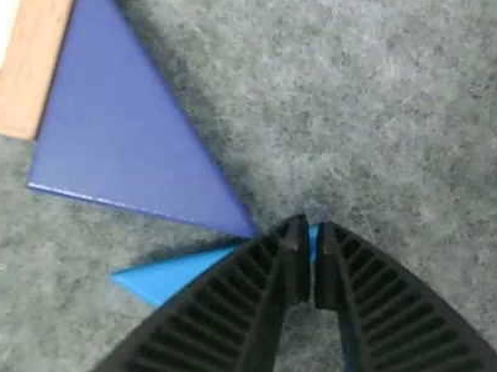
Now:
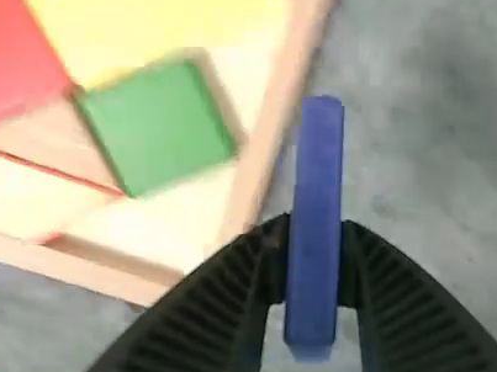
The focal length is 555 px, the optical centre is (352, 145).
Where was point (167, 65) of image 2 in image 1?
out of view
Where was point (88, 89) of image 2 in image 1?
out of view
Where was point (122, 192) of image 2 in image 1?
out of view
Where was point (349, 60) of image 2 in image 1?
out of view
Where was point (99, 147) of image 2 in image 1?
out of view
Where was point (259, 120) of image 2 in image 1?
out of view
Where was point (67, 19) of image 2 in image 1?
out of view
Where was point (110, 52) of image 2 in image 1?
out of view
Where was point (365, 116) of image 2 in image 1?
out of view
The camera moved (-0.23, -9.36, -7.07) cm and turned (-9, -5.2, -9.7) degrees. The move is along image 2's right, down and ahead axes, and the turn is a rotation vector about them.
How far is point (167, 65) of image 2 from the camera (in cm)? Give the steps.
Same point in image 1: out of view, so can't triangulate
Estimated depth ≈ 16.9 cm
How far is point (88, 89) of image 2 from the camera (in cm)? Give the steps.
Same point in image 1: out of view, so can't triangulate
Estimated depth ≈ 17.1 cm
